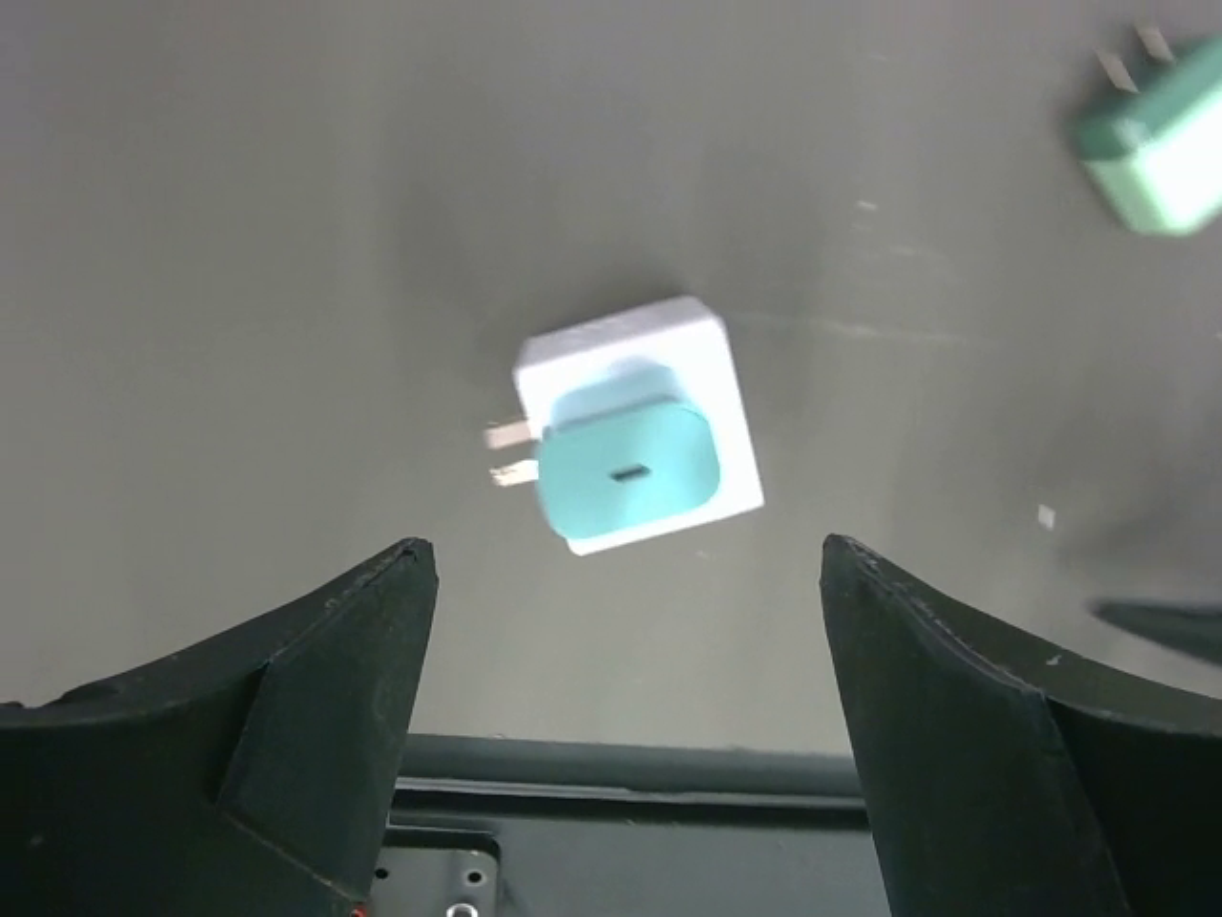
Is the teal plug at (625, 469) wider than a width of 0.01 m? Yes
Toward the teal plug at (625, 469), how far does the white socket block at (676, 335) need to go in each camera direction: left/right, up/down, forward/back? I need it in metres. 0.014 m to the left, then 0.036 m down, then 0.032 m back
